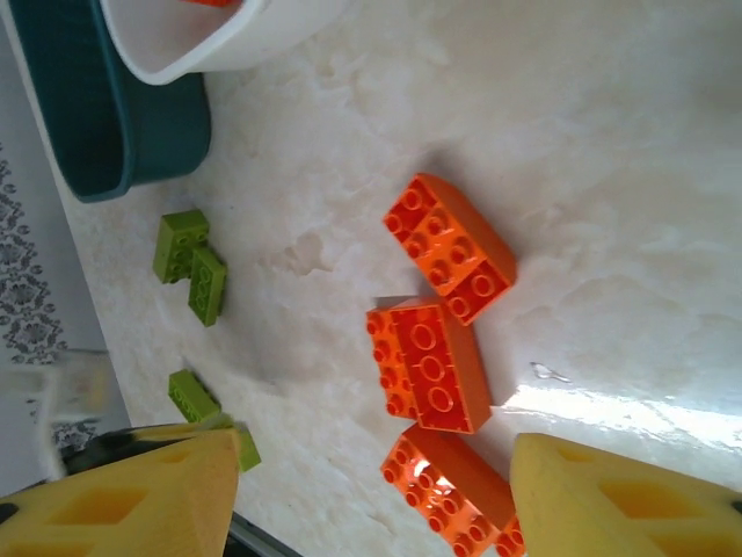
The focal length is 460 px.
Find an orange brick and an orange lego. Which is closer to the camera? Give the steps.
Orange brick: at (442, 359), depth ≈ 21.3 cm
Orange lego: at (457, 250), depth ≈ 19.2 cm
Depths: 19.2 < 21.3
Closer: orange lego
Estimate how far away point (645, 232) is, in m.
0.16
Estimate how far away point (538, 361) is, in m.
0.20
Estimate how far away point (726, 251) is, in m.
0.15
